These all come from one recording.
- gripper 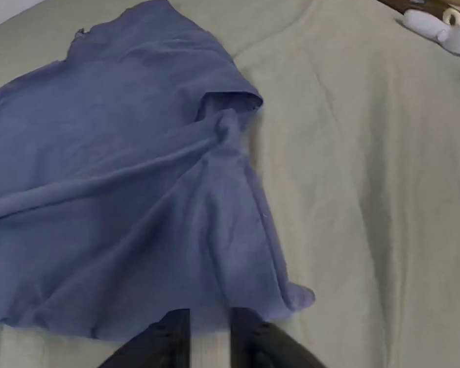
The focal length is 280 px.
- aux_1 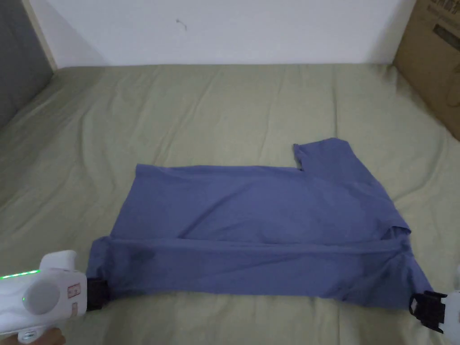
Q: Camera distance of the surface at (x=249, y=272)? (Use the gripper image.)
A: 14.8 cm
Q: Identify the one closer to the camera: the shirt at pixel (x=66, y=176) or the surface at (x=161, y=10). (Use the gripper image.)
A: the shirt at pixel (x=66, y=176)
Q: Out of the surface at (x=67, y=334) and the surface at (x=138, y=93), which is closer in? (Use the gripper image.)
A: the surface at (x=67, y=334)
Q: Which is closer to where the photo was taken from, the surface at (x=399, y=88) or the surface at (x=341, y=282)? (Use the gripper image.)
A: the surface at (x=341, y=282)
